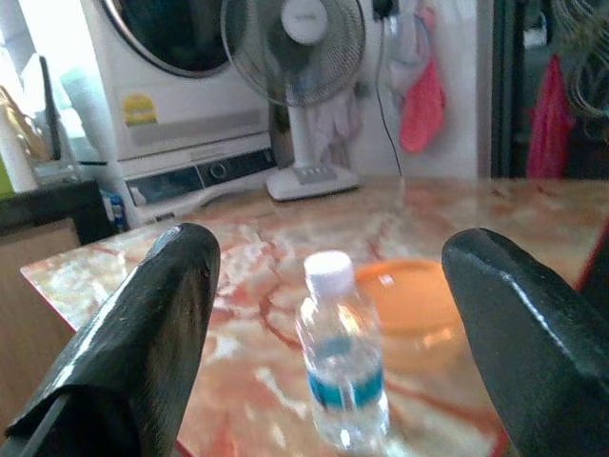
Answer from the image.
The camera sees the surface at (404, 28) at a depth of 1071 mm.
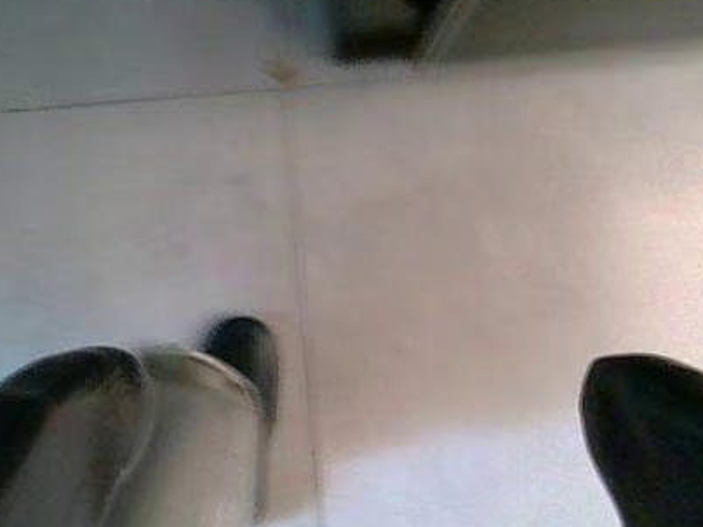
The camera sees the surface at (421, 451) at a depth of 654 mm.
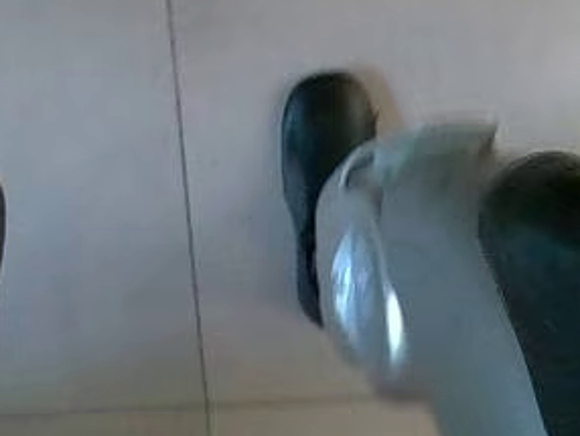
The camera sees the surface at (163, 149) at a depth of 631 mm.
